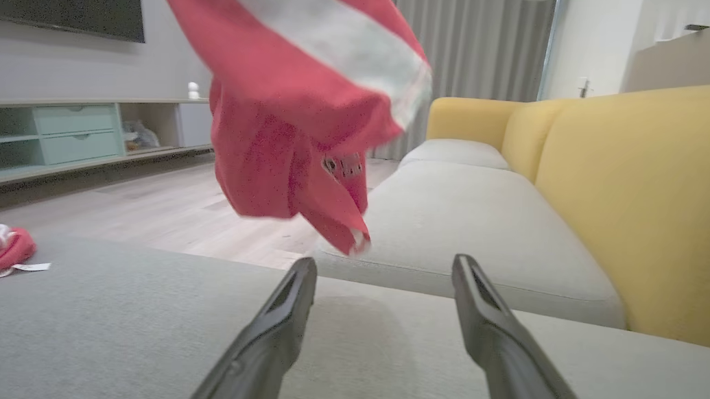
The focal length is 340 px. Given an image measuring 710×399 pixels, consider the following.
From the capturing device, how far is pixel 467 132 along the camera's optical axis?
2686 mm

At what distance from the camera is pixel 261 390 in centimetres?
6.6

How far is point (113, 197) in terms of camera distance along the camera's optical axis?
6.457ft

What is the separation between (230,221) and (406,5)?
281.4 cm

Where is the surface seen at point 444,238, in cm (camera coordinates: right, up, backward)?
(16.8, -7.3, -62.5)

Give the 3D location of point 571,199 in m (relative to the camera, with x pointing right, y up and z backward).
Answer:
(0.615, 0.001, -0.919)

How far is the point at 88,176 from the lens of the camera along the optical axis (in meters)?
2.381

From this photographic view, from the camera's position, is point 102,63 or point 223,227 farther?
point 102,63

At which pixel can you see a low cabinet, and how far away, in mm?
[43, 136], 1808 mm

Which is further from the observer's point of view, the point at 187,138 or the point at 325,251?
the point at 187,138

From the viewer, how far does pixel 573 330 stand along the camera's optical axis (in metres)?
0.337

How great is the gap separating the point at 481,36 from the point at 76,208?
11.112ft

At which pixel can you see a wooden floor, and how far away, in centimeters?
(167, 213), 174.8 centimeters

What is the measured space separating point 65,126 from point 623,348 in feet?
8.070

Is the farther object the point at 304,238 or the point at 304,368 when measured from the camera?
the point at 304,238

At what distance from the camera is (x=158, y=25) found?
2.781 metres

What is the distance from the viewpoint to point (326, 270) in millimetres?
595

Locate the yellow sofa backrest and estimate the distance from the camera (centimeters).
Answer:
(682, 192), 46.5 centimeters

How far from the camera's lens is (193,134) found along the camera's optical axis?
108.09 inches

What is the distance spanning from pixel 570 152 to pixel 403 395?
1.082 meters

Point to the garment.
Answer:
(284, 102)
